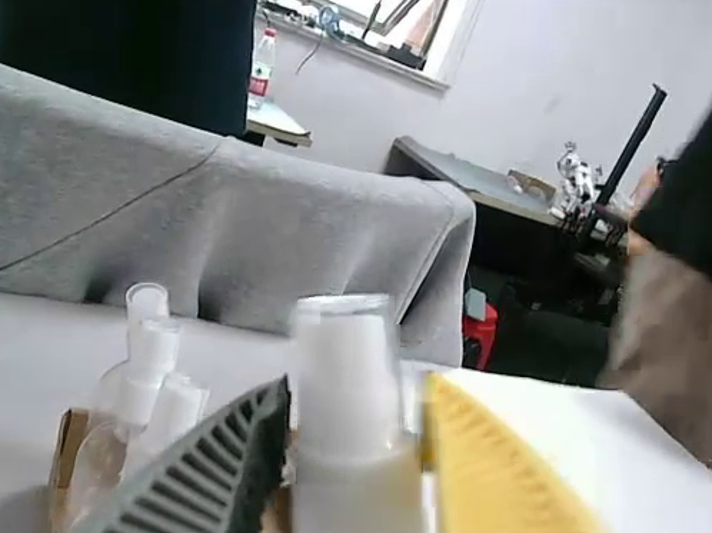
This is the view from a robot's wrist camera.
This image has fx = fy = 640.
Tell me the distance between the camera and the surface at <416, 332>.
Roughly 63 centimetres.
How far does the surface at <59, 72> lie from the point of view of this shot?
Depth: 72 centimetres.
Which of the surface at <66, 226> and the surface at <615, 433> is at the front, depth-wise?
Going with the surface at <66, 226>.
Is it the surface at <584, 235> or the surface at <566, 99> that's farther from the camera?
The surface at <566, 99>, I'd say.
how far is the surface at <338, 382> from the surface at <584, 235> in real life
Around 206 centimetres, point to point.
How far off is the surface at <338, 382> from whoever took this picture?
About 12 centimetres from the camera.
Calculate the distance from the surface at <59, 72> to the surface at <66, 226>.
The distance is about 35 centimetres.
